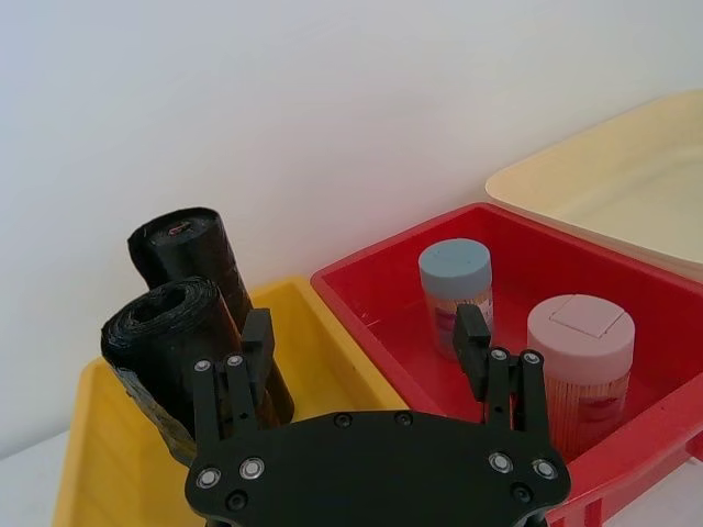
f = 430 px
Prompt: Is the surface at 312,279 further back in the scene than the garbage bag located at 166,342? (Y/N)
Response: Y

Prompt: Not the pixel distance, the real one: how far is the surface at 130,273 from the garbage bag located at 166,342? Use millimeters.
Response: Roughly 207 millimeters in a straight line.

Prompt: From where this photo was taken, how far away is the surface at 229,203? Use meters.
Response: Maybe 0.345 meters.

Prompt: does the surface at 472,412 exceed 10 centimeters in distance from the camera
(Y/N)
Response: Y

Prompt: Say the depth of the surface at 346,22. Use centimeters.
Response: Around 33.3 centimeters.

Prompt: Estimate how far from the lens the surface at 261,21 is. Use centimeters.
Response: About 30.7 centimeters from the camera.

